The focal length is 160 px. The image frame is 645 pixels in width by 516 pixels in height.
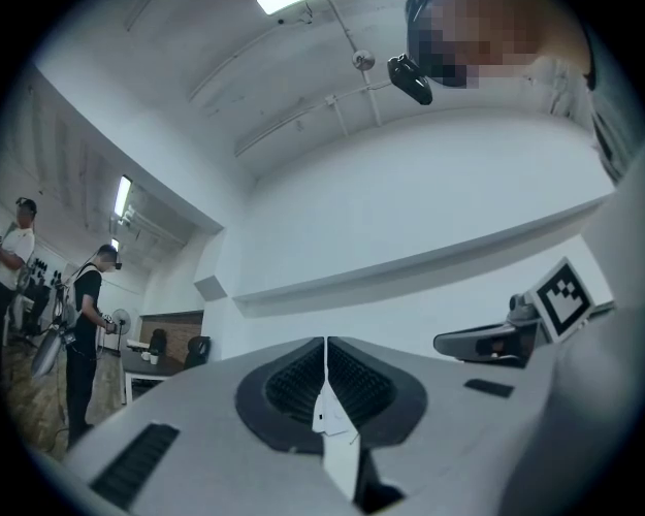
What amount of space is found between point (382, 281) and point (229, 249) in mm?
1249

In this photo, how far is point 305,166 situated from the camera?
1.499 metres

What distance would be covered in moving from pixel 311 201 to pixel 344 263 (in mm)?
630

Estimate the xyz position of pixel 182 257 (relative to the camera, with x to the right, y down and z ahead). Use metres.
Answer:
(-2.608, -0.009, 2.318)

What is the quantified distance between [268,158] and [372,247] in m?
1.726

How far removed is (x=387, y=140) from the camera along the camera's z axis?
3.773ft

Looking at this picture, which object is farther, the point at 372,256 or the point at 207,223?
the point at 207,223

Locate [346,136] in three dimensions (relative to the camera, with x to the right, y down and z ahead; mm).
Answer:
(262, -1349, 1459)

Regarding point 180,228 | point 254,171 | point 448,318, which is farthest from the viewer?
point 180,228

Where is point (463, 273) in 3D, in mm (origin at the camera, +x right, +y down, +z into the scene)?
(769, 88, 672)

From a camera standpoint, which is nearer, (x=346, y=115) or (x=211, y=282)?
(x=211, y=282)

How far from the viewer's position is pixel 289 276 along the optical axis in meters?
0.971

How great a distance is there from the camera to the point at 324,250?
3.082 ft

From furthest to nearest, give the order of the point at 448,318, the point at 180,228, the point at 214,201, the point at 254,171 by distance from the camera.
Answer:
the point at 180,228 → the point at 254,171 → the point at 214,201 → the point at 448,318

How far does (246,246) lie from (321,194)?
810mm

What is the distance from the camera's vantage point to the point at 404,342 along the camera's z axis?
0.683 metres

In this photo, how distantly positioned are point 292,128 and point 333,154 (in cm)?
57.5

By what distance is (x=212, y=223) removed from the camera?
4.163 ft

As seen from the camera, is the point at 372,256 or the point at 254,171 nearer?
the point at 372,256

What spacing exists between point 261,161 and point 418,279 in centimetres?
207.1

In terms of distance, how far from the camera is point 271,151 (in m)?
1.597

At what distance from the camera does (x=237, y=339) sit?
3.510 ft

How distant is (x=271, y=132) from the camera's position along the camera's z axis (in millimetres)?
1398
